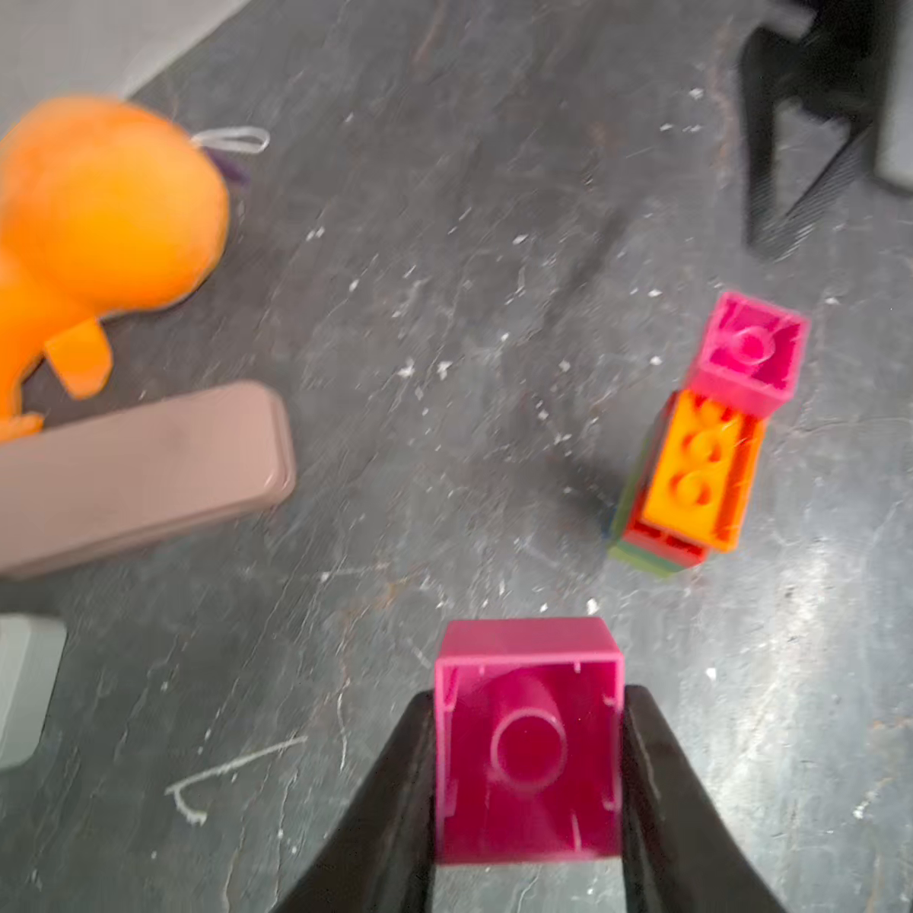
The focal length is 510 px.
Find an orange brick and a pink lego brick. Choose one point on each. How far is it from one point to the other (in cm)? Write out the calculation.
Orange brick: at (701, 477), depth ≈ 18.2 cm
Pink lego brick: at (747, 366), depth ≈ 17.5 cm
Difference in the image plane ≈ 3.8 cm
Depth difference = 18.2 - 17.5 = 0.7 cm
Total distance = √(difference in the image plane² + depth difference²) = √(3.8² + 0.7²) = 3.9 cm
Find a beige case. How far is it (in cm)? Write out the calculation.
Pixel: (77, 492)
Edges: (102, 416), (136, 545)
Span in the image = √((136 - 102)² + (545 - 416)²) = 133 px
Real span ≈ 7.0 cm
Distance from the camera = focal length × real span / span in the image = 510 × 7.0 / 133 = 26.8 cm
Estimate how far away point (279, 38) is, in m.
0.436
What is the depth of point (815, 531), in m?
0.304
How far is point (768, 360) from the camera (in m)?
0.179
